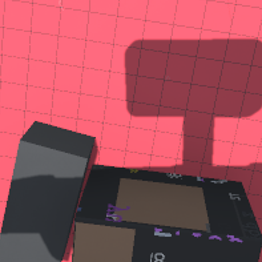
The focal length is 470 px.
Question: Order the box seen at <165, 241> and the spot at <31, 232> by distance to the camera: which is closest? Use a full sentence.
Answer: Looking at the box seen at <165, 241> and the spot at <31, 232>, what sits nearer the lens is the box seen at <165, 241>.

Question: How far from the camera would you say the spot at <91, 180> is? Tell me briefly.
Answer: The spot at <91, 180> sits 234 mm from the camera.

Question: Depth estimate for the block seen at <43, 200>, please. Use a full sentence.
Answer: Along the camera's viewing axis, the block seen at <43, 200> is 229 mm out.

Question: What's the distance to the spot at <23, 261> from the camera position? Use a full sentence.
Answer: Along the camera's viewing axis, the spot at <23, 261> is 242 mm out.

Question: camera to the spot at <109, 178> distance pls
Use a full sentence.
Answer: The distance from the camera to the spot at <109, 178> is 238 mm.

Question: The spot at <109, 178> is how far from the block seen at <43, 200>? Use a full sentence.
Answer: The spot at <109, 178> lies at a distance from the block seen at <43, 200> of about 34 mm.

Question: How far from the box seen at <165, 241> is the spot at <31, 232>? Use a full sentence.
Answer: The box seen at <165, 241> lies at a distance from the spot at <31, 232> of about 73 mm.

Question: Can you measure the spot at <213, 47> to the spot at <202, 194>? Use a full sentence.
Answer: Measured point to point, the spot at <213, 47> and the spot at <202, 194> are 72 mm apart.

